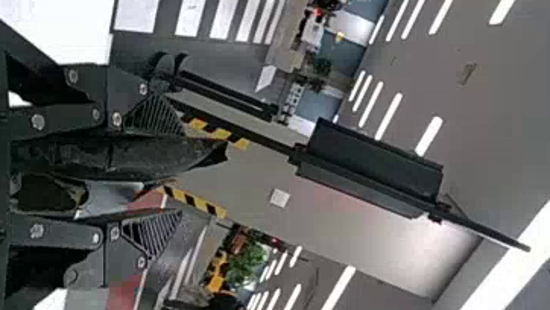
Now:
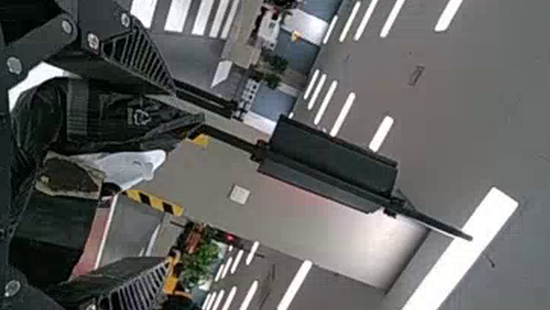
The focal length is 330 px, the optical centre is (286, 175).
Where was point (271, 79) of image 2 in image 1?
[315, 82]
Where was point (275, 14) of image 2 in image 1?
[319, 17]
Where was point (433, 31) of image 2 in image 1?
[487, 25]
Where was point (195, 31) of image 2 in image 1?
[239, 38]
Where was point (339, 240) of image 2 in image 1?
[382, 246]
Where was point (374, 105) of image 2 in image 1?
[422, 106]
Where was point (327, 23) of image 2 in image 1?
[373, 23]
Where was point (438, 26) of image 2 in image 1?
[492, 20]
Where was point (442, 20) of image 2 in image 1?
[497, 14]
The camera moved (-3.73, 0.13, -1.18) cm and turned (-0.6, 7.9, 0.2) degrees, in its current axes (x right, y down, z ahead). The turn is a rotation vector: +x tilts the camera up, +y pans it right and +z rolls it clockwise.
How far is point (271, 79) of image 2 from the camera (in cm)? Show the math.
Same point in image 1: (315, 82)
Lens distortion: small
With the camera's turn undone = (315, 82) rotated by (0.6, -7.9, -0.2) degrees = (269, 78)
Disparity in x = 269 − 271 = -2 px, too small to triangulate
Depth by eye ≈ 1031.3 cm
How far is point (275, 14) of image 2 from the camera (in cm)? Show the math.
Same point in image 1: (319, 17)
Lens distortion: small
With the camera's turn undone = (319, 17) rotated by (0.6, -7.9, -0.2) degrees = (273, 13)
Disparity in x = 273 − 275 = -2 px, too small to triangulate
Depth by eye ≈ 773.1 cm
